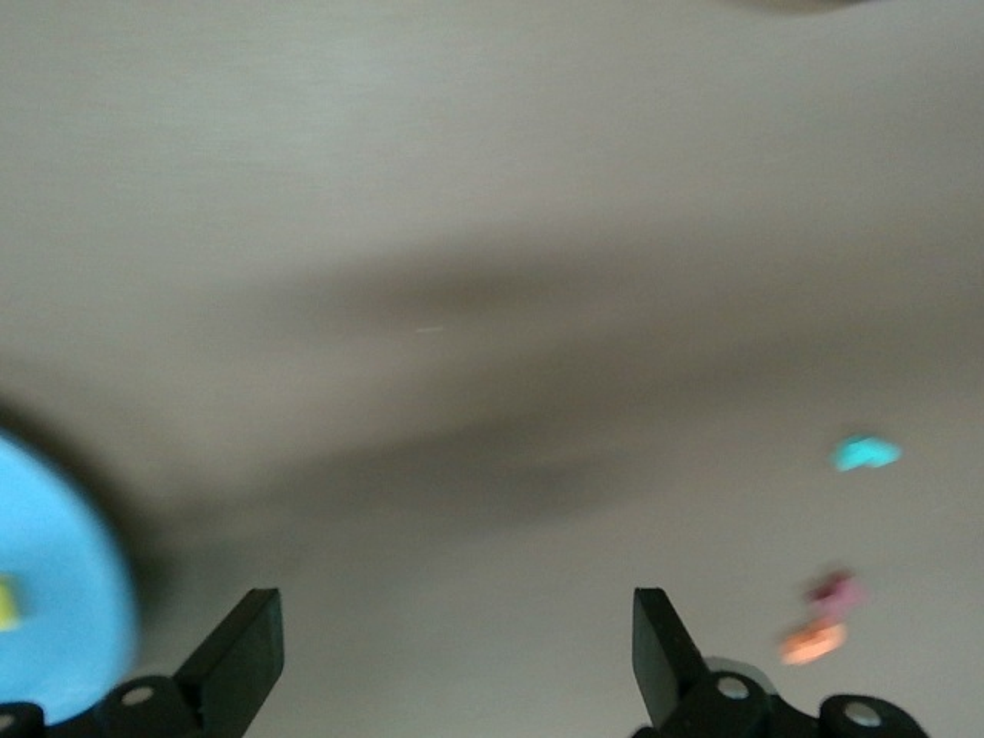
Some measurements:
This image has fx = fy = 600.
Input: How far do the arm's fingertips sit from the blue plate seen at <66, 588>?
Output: My estimate: 7.8 in.
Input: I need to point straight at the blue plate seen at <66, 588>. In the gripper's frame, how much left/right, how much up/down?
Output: The gripper should go 6.9 in to the left and 1.4 in down.
